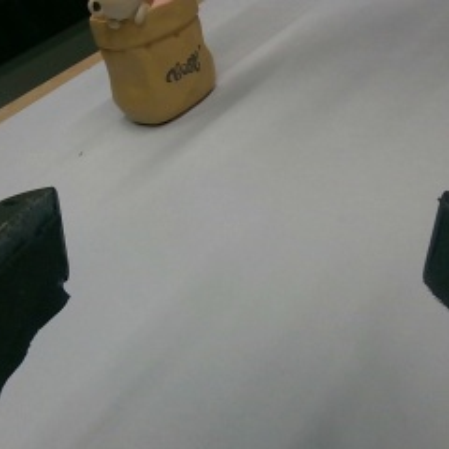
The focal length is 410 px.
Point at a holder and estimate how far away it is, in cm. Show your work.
Pixel: (159, 70)
Edge pixels: (107, 66), (204, 43)
Size in the image = √((204 − 107)² + (66 − 43)²) = 100 px
Physical size ≈ 7.2 cm
Depth = focal length × physical size ÷ size in the image = 410 × 7.2 ÷ 100 = 29.5 cm
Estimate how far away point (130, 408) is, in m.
0.156
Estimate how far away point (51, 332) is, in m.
0.193
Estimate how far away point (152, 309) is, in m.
0.188
